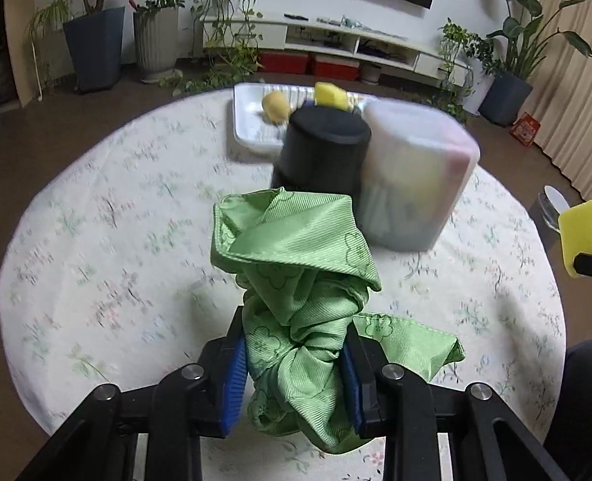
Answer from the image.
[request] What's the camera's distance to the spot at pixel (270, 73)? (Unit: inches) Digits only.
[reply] 69.9
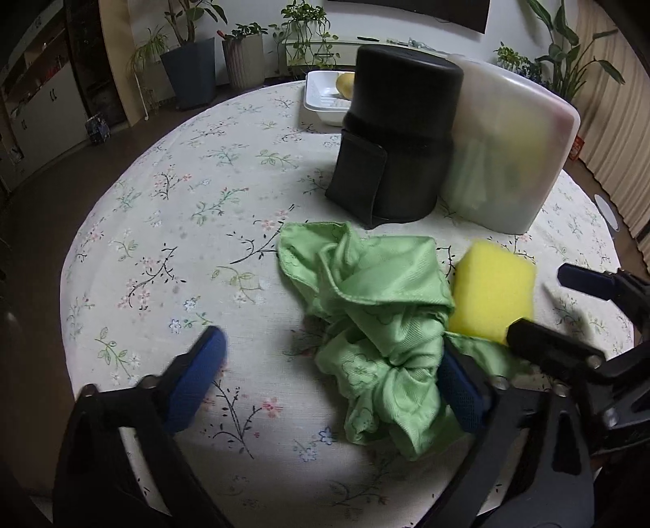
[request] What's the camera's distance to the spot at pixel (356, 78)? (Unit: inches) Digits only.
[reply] 4.8
